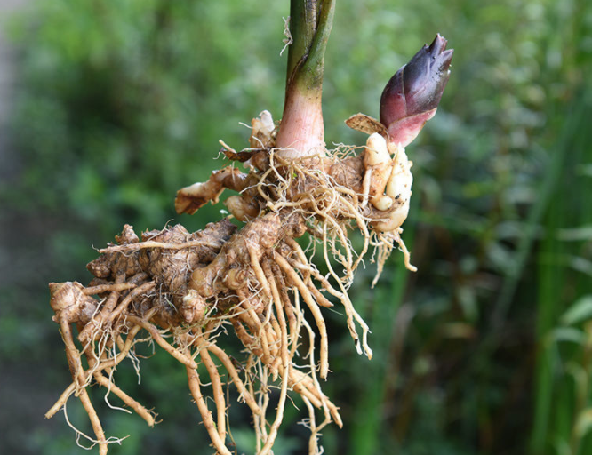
**Question:** Quick one: the purple-tinged bud scale located at (x=415, y=91) or the tan root located at (x=241, y=284), which is bigger?
**Answer:** tan root

**Question:** How far is the tan root located at (x=241, y=284) from me, looking through this camera (mm)? Roughly is fine.
**Answer:** 353

**Question:** the pale sprout bud located at (x=375, y=151), width
In mm, please. Roughly is fine.
**Answer:** 10

